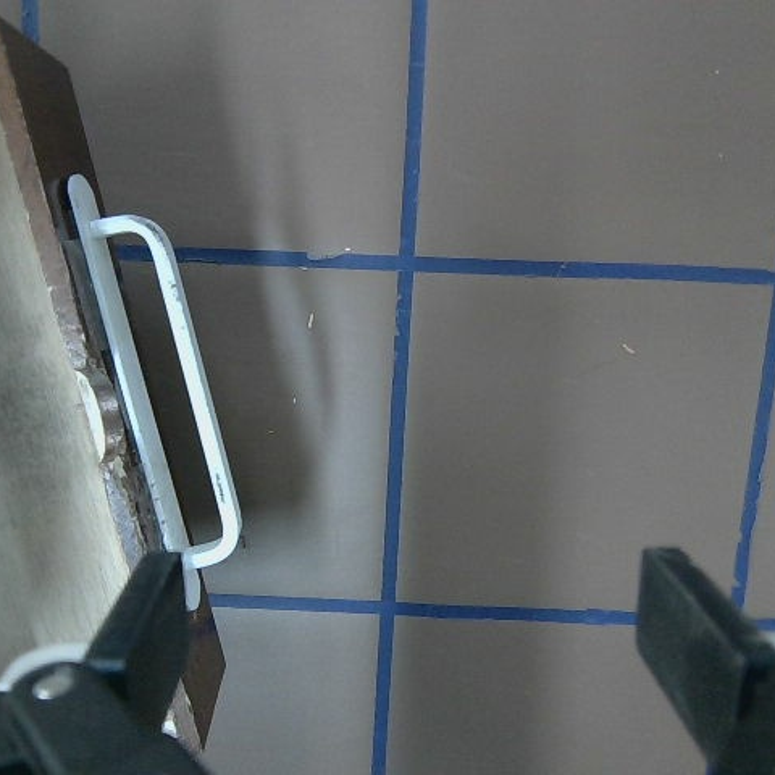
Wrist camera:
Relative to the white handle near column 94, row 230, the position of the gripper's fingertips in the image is lower.
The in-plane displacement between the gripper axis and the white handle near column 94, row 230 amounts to 0.13 m left and 0.07 m up.
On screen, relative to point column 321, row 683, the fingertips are higher.
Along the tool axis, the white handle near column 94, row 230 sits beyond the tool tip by 0.18 m.
